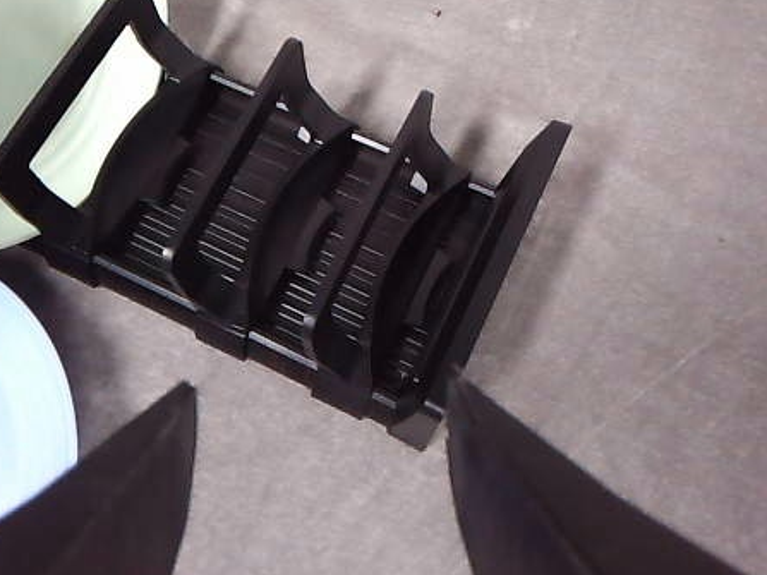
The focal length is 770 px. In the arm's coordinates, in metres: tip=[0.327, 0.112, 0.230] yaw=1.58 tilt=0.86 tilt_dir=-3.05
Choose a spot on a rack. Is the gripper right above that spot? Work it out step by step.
Rack: at (287, 232)
Going straight down, the gripper lands at: (357, 540)
Offset right in the picture ≈ -0.028 m
Offset up in the picture ≈ 0.118 m
Picture right, in the arm's axes = (cos(yaw), sin(yaw)) = (cos(1.58), sin(1.58)) = (-0.009, 1.000)
Picture up, in the arm's axes = (-sin(yaw), cos(yaw)) = (-1.000, -0.009)
Move = offset right · picture right + offset up · picture up = -0.028 · (-0.009, 1.000) + 0.118 · (-1.000, -0.009) = (-0.118, -0.029) m
Goal = tip + move = (0.327, 0.112) + (-0.118, -0.029) = (0.209, 0.083) m
Distance to move = √((-0.118)² + (-0.029)²) = 0.122 m
Lined up (within 0.02 m)? 0.122 ≥ 0.02, so no
